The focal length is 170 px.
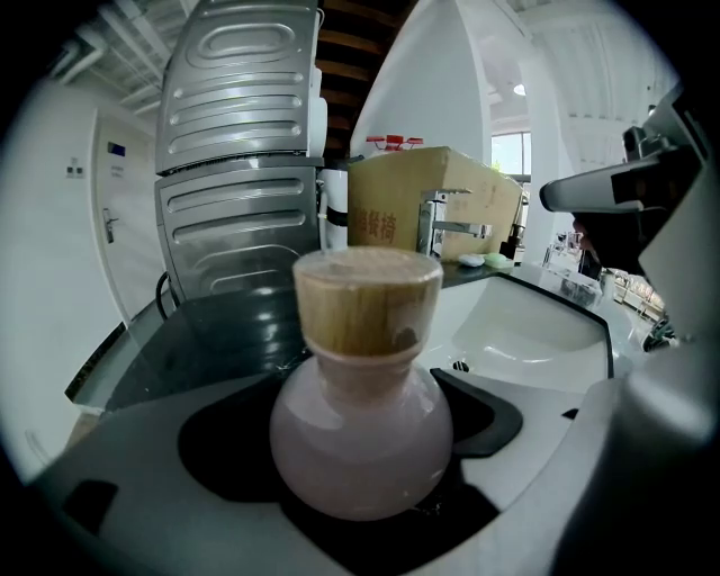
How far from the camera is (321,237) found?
1.758 ft

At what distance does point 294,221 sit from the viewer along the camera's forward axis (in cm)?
47.4

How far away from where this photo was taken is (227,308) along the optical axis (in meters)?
0.215

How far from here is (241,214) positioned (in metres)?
0.401

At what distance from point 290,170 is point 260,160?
0.300 ft

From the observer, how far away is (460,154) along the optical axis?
30.4 centimetres

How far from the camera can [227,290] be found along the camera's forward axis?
460mm

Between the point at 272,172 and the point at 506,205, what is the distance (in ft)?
2.522

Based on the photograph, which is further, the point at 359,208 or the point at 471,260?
the point at 359,208

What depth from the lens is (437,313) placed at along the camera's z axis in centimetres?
32.9

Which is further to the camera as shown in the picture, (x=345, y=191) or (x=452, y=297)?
(x=345, y=191)

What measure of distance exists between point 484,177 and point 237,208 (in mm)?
691

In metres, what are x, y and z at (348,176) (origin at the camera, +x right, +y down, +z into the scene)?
(-0.060, -0.514, 0.687)

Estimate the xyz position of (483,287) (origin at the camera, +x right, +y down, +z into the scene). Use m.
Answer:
(0.314, -0.004, 0.384)

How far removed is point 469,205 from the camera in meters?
0.384

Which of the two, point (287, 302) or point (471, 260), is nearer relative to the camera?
point (287, 302)

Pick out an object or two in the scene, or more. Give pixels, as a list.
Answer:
- round pink bottle (361, 433)

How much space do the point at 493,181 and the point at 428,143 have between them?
0.800 metres
